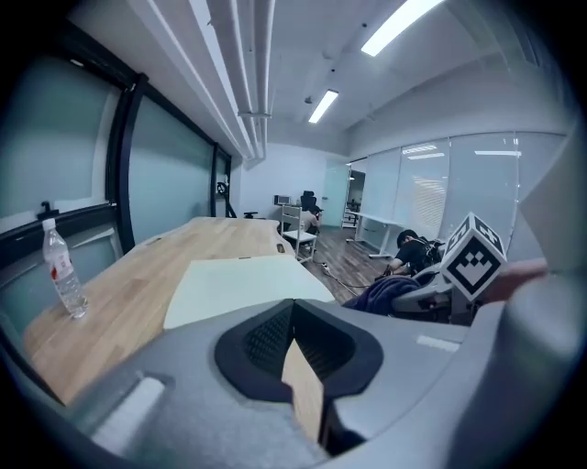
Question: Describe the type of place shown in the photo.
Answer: an indoor office-like room

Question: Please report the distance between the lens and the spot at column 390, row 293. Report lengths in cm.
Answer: 21

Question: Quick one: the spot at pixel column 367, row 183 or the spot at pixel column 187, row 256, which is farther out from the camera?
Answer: spot at pixel column 367, row 183

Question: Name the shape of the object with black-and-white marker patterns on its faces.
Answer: a cube

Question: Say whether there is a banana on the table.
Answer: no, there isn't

